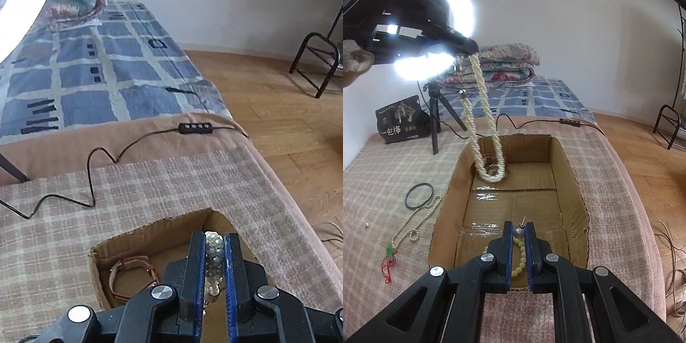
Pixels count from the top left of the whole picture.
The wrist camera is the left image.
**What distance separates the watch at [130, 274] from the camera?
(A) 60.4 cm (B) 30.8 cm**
(B) 30.8 cm

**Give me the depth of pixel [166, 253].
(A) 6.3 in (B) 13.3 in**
(B) 13.3 in

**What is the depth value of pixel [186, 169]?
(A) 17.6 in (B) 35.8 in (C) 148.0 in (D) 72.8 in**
(A) 17.6 in

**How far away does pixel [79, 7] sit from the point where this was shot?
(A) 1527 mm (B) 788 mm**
(B) 788 mm

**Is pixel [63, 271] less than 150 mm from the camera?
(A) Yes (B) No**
(B) No

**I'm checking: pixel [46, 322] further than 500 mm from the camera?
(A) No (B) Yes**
(A) No

